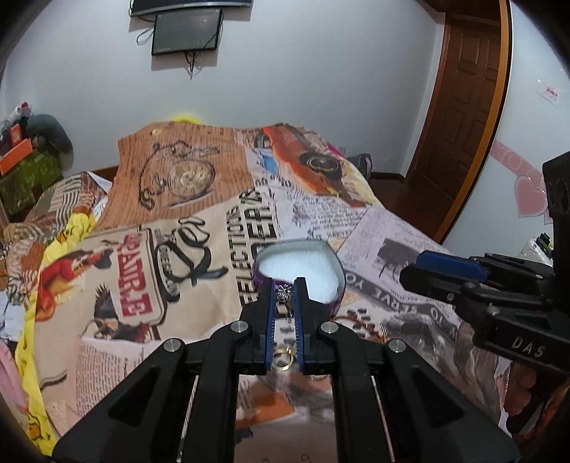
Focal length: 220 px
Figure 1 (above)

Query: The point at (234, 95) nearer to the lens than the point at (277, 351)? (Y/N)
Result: N
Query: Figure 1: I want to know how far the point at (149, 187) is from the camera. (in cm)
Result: 46.0
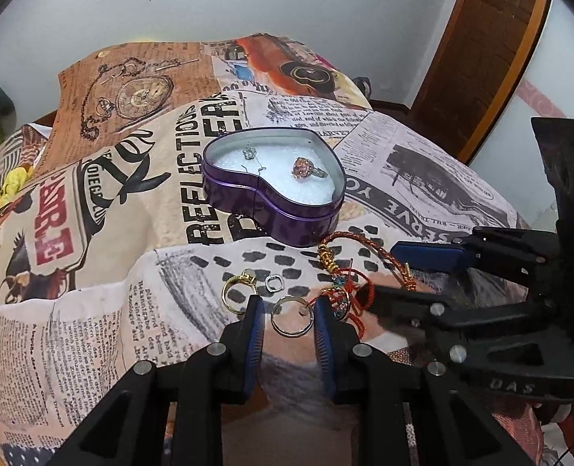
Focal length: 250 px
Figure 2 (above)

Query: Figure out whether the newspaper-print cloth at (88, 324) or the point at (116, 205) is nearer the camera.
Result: newspaper-print cloth at (88, 324)
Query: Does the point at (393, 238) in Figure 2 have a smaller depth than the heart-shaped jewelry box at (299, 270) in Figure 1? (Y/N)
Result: Y
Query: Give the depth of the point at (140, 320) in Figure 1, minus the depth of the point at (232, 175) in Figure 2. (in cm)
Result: 3.8
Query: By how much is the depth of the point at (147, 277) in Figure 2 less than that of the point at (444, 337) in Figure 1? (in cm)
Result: 6.1
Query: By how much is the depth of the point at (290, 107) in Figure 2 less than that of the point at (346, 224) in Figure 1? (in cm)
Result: 7.1
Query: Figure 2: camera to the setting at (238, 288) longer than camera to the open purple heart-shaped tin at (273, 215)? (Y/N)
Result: N
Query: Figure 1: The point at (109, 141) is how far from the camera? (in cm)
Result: 100.5
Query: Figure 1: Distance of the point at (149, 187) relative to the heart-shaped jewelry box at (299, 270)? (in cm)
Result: 44.2
